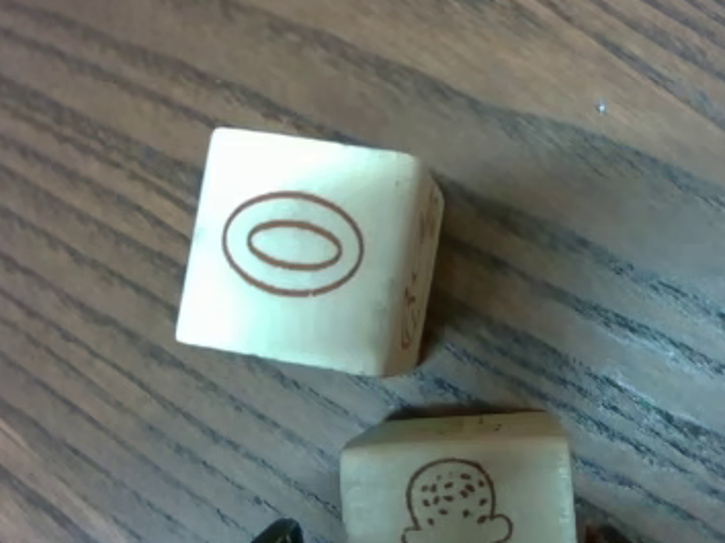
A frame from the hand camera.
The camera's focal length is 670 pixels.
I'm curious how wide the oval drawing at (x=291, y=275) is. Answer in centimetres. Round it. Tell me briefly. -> To fit around the oval drawing at (x=291, y=275), the fingers should spread 2 cm.
